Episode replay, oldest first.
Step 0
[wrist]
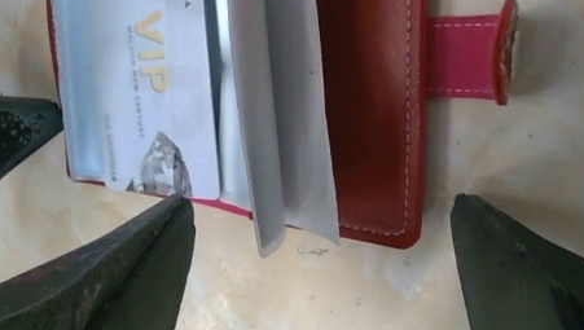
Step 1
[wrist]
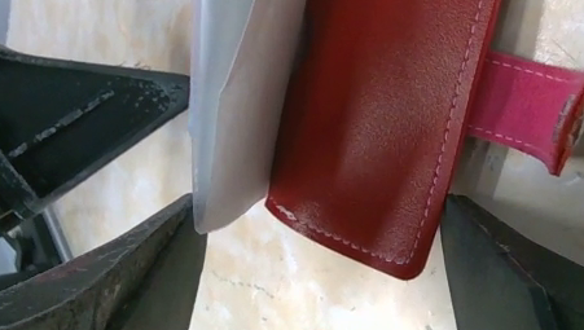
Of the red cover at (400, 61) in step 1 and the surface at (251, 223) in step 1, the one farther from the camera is the surface at (251, 223) in step 1.
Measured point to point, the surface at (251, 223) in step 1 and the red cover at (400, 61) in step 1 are 11.3 cm apart.
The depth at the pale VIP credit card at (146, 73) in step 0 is 18.9 cm.
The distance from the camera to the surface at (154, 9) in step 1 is 30.0 cm.
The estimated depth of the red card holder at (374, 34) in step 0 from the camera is 14.9 cm.
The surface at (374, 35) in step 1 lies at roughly 15.2 cm from the camera.
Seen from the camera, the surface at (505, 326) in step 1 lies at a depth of 9.5 cm.
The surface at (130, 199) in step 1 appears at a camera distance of 34.4 cm.
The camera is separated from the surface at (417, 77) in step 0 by 14.5 cm.
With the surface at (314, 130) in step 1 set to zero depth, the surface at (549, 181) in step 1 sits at -4.0 cm.
